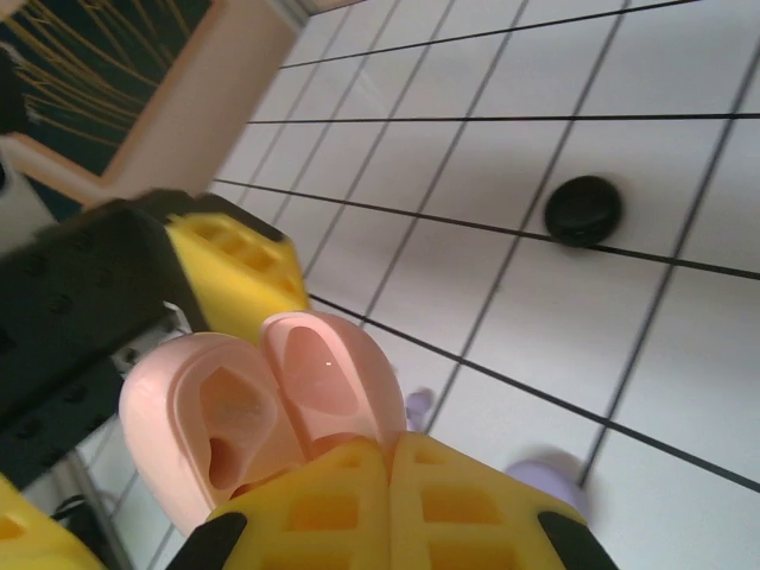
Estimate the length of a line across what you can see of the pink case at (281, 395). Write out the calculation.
Actual span ≈ 5.0 cm
Edge pixels: (133, 456), (383, 354)
Span in pixels = √((383 - 133)² + (456 - 354)²) = 270 px
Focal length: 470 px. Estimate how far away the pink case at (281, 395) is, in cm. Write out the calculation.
Depth = focal length × actual span / span in pixels = 470 × 5.0 / 270 = 8.7 cm
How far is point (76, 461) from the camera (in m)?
0.572
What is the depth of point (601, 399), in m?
0.260
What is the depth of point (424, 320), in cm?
35.5
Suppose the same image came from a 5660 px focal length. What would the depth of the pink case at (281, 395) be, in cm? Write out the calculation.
Depth = focal length × actual span / span in pixels = 5660 × 5.0 / 270 = 104.8 cm
